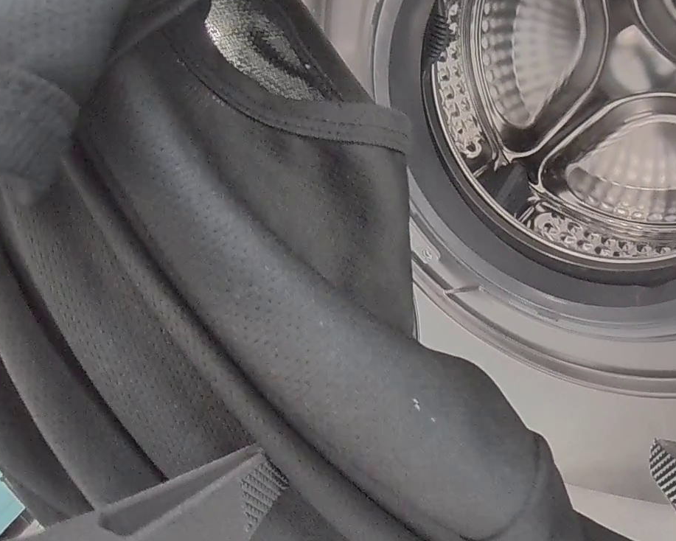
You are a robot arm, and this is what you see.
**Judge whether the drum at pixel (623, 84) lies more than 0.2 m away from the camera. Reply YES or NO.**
YES

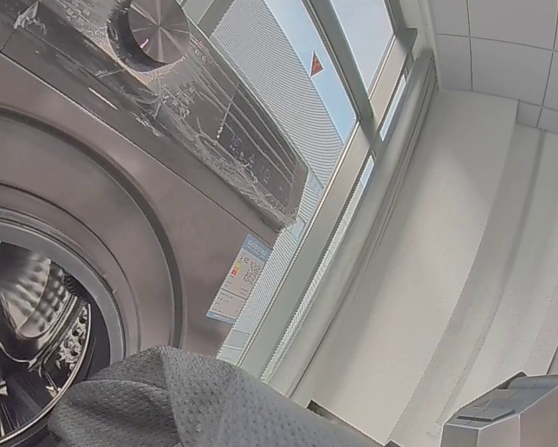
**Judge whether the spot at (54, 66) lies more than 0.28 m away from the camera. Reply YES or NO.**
NO

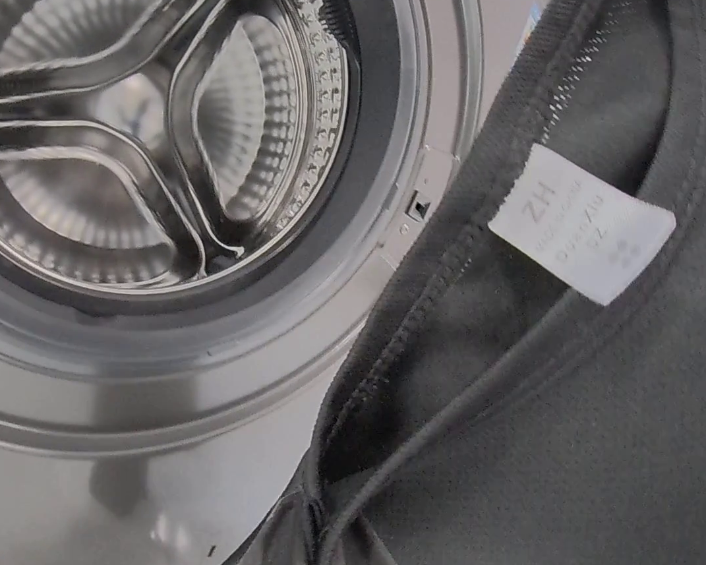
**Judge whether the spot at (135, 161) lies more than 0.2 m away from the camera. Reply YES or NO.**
YES

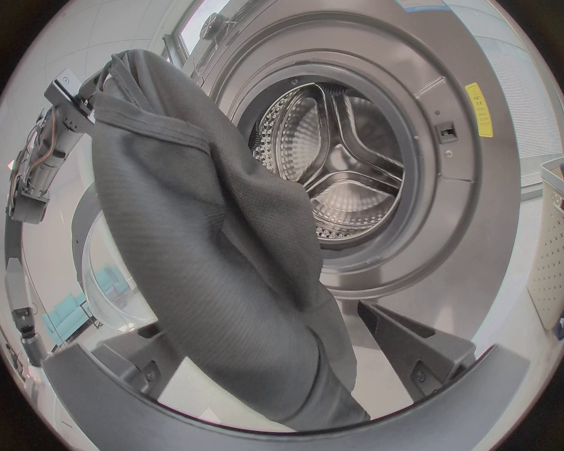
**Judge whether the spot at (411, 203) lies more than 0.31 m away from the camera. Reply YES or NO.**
NO

